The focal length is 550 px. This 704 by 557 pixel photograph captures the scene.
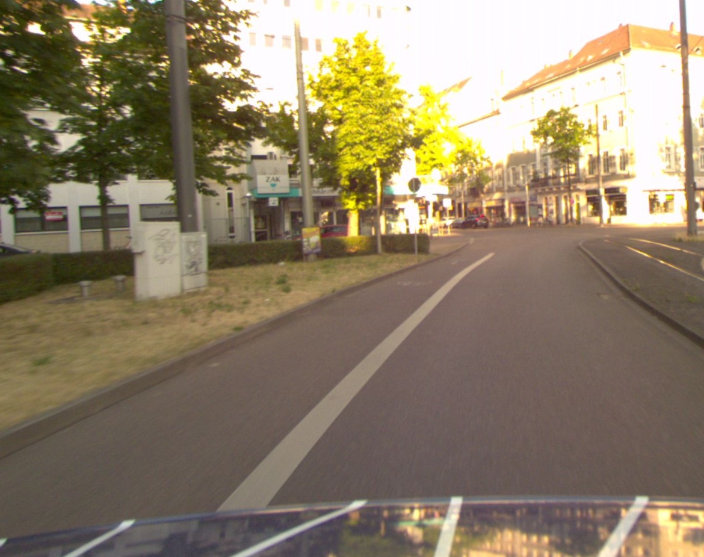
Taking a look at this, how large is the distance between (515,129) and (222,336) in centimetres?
6701

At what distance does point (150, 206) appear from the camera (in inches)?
1478

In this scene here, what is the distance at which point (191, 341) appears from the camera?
25.8 ft

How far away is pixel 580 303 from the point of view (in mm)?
9624

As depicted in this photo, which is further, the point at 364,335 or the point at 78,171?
the point at 78,171

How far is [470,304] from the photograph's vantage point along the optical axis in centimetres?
1020

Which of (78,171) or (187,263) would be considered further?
(78,171)

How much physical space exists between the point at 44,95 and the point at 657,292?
10.8 m

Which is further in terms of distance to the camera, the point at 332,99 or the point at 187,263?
the point at 332,99

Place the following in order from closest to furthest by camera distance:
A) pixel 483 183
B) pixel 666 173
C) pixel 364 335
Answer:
pixel 364 335, pixel 666 173, pixel 483 183

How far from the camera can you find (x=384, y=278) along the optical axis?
569 inches

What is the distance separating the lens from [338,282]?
43.9ft

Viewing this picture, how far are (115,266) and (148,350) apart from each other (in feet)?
32.1

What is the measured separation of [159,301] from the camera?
11.0 meters

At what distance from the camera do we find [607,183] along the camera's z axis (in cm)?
5217

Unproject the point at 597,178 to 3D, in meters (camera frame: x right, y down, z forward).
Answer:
(26.23, -10.48, 53.65)

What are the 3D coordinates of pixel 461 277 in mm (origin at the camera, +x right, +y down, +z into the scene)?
(2985, -19, 14215)

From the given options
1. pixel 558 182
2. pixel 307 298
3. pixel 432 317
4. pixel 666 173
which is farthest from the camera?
pixel 558 182

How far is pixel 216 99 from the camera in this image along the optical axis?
15089 millimetres

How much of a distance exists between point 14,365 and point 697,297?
9970 millimetres

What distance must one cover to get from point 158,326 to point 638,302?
768cm

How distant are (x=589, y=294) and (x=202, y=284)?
792cm

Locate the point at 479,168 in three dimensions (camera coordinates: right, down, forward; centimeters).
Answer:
(1698, -1439, 6876)
